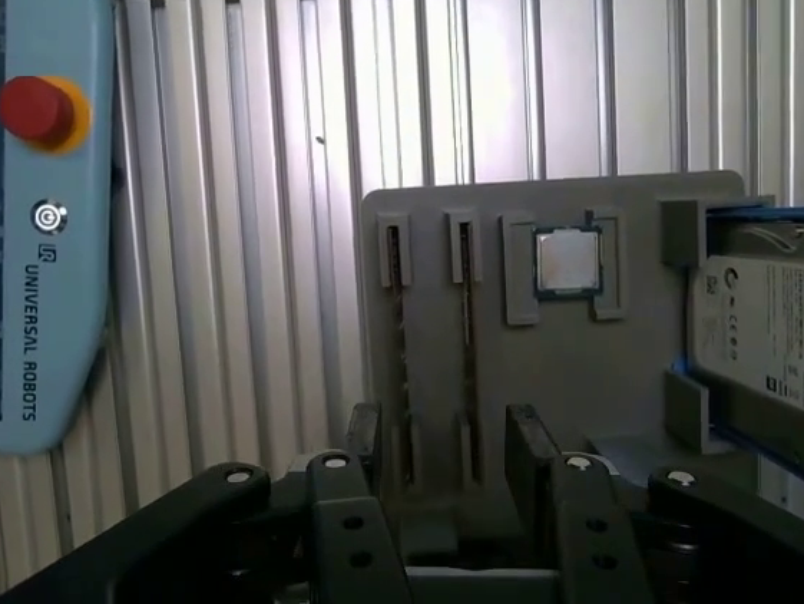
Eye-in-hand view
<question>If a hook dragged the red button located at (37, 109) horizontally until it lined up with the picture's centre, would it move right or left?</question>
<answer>Right</answer>
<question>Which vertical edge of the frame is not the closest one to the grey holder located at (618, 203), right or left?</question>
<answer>Left</answer>
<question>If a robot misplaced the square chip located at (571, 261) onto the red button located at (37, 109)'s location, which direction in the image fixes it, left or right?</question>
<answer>Right</answer>
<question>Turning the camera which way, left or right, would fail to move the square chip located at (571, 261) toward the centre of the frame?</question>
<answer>Left</answer>
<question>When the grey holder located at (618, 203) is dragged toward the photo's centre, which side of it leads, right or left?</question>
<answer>Left</answer>
